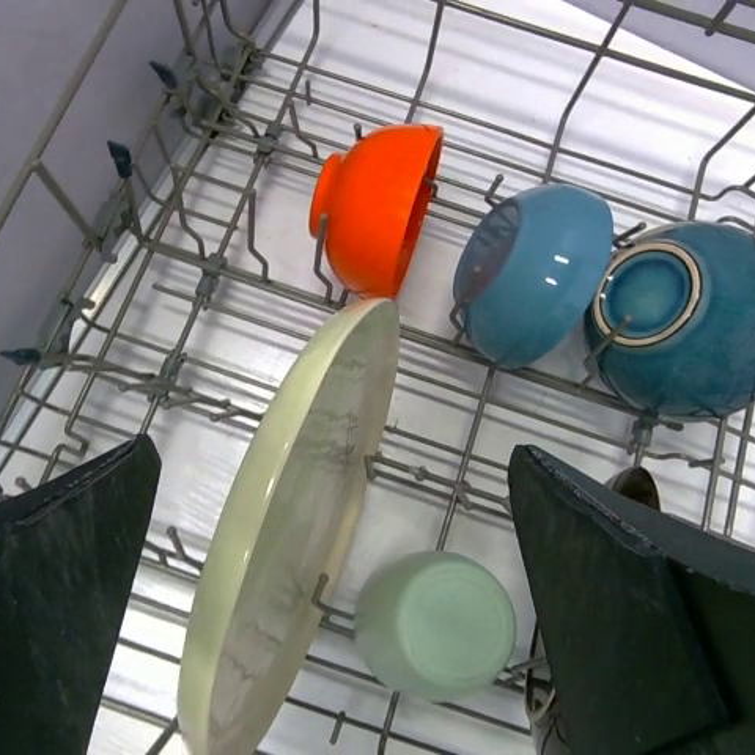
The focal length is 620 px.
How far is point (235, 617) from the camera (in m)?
0.194
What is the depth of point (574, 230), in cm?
33.5
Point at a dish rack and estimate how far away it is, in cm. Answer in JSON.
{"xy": [175, 349], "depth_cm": 40.2}
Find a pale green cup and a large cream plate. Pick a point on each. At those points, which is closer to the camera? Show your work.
Pale green cup: at (433, 614), depth ≈ 26.3 cm
Large cream plate: at (321, 397), depth ≈ 21.8 cm
Comparison: 21.8 < 26.3
Closer: large cream plate
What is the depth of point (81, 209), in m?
0.419
